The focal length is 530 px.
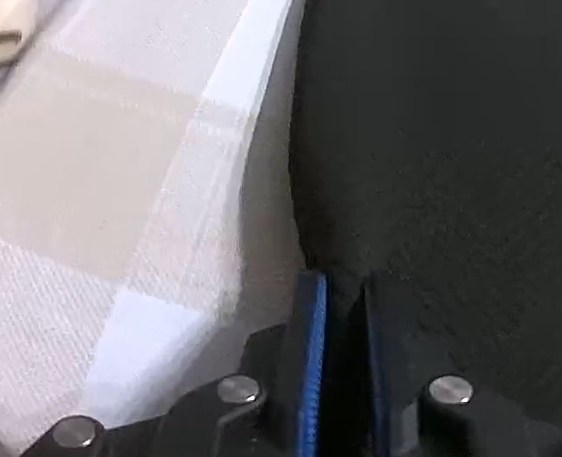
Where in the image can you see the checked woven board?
(120,125)

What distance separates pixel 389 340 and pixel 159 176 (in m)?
0.112

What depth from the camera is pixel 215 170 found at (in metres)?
0.188

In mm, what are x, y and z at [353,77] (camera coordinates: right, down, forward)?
(30, -63, 215)

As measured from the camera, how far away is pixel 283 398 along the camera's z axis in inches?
3.25

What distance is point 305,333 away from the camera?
99mm

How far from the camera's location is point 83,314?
0.150 m

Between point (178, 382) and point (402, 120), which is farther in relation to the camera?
point (402, 120)

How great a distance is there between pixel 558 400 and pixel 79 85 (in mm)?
211

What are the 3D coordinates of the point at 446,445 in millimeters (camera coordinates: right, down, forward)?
(24, 34, 73)

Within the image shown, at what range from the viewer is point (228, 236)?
176 mm

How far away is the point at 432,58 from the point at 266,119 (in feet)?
0.304

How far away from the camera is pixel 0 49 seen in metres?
0.905

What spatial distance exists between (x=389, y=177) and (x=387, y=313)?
9.6cm

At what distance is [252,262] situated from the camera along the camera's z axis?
0.565 feet

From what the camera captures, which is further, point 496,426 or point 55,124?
point 55,124

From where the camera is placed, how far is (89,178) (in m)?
0.174

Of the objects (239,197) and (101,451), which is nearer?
(101,451)
